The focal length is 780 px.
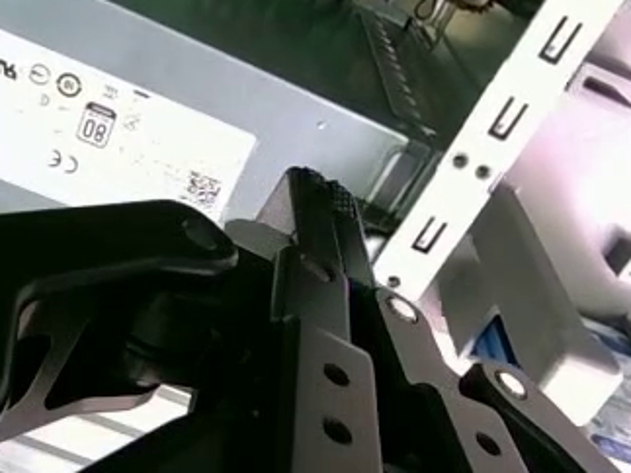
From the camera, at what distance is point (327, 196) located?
160mm

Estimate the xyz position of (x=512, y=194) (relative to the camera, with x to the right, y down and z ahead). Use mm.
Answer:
(96, -20, 390)

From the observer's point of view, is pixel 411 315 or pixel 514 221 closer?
pixel 411 315

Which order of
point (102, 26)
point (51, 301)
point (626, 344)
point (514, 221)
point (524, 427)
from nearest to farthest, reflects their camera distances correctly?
point (51, 301)
point (524, 427)
point (102, 26)
point (514, 221)
point (626, 344)

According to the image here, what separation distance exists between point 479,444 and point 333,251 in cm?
5.0

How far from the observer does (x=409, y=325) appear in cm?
12.4

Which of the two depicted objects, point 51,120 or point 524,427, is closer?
point 524,427

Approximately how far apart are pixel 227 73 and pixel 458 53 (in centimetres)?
9.7

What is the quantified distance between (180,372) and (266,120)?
0.12 m

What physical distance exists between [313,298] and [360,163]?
0.11 m

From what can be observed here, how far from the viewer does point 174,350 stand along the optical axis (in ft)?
0.36

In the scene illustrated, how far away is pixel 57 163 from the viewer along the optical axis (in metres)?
0.22

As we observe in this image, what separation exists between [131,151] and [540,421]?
0.14 m

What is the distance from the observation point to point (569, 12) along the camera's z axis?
18.6 cm

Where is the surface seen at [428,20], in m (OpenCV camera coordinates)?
(0.045, -0.086, 0.318)

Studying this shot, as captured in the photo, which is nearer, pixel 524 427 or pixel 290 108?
pixel 524 427

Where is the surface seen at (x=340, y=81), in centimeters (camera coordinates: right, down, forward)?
(0.7, -4.6, 23.2)

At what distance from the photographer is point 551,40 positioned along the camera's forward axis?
7.45 inches

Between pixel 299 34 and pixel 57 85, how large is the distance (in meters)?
0.09

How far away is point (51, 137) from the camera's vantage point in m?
0.21

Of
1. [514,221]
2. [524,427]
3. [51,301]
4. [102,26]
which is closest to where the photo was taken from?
[51,301]

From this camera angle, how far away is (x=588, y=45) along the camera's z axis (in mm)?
190

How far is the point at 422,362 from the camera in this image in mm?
114
